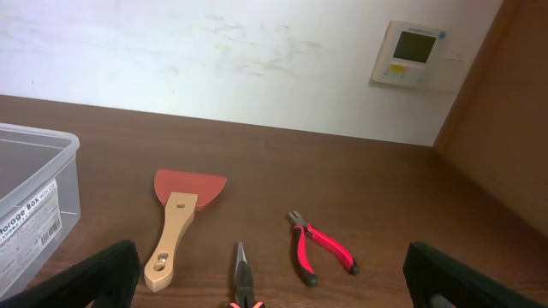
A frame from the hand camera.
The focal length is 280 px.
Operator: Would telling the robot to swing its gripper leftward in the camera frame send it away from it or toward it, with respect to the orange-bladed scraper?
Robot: toward it
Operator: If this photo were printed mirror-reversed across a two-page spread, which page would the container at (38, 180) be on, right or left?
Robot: right
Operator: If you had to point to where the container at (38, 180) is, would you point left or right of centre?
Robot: left
